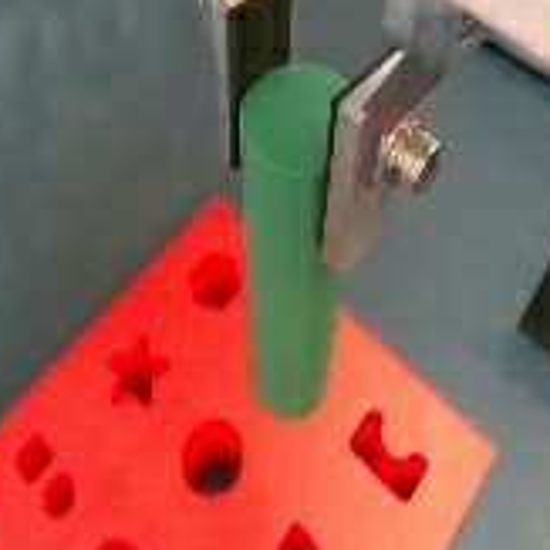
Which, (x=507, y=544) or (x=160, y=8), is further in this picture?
(x=160, y=8)

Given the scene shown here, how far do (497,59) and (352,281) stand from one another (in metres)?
0.279

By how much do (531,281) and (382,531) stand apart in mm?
227

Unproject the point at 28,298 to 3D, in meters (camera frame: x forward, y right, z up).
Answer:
(0.345, -0.163, -0.012)

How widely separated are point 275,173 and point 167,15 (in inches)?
12.40

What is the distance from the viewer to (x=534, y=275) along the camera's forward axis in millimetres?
430

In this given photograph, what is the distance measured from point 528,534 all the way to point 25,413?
31.9 centimetres

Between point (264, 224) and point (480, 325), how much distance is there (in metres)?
0.317

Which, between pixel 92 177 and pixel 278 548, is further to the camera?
pixel 92 177

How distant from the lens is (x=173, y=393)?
0.322 metres

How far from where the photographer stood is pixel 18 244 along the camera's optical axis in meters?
0.342

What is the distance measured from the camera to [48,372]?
0.327m

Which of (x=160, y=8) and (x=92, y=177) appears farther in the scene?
(x=160, y=8)

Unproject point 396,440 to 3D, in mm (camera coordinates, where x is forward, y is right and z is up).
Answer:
(309, 71, -73)

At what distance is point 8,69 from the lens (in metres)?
0.339

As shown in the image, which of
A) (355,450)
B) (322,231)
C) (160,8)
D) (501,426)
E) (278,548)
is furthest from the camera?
(160,8)

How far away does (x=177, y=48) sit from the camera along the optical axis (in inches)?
16.00

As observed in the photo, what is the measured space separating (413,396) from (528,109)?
313 mm

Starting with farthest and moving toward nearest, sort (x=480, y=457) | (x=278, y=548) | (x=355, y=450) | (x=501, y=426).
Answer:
(x=501, y=426) > (x=355, y=450) > (x=480, y=457) > (x=278, y=548)

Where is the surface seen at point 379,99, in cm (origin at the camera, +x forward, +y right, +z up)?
(10.5, 2.1, 2.6)

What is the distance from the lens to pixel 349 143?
107 mm

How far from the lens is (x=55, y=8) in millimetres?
356

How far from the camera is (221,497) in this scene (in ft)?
0.958
